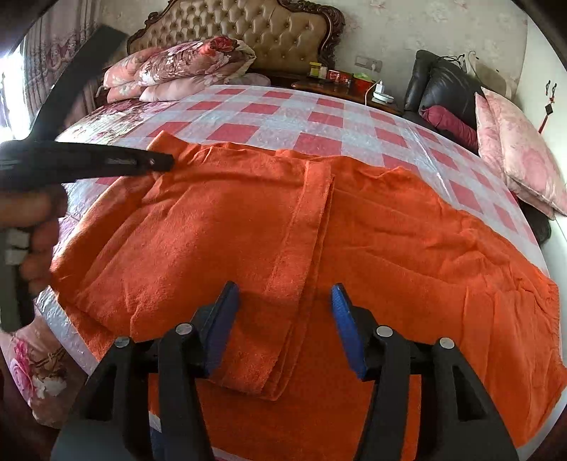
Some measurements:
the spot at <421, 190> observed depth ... 7.7in
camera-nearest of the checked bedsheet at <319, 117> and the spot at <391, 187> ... the spot at <391, 187>
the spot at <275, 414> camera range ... 3.3in
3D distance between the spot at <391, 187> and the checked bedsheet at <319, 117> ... 8.0in
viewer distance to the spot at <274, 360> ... 4.0in
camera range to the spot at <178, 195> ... 6.8in
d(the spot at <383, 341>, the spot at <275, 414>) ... 2.7in
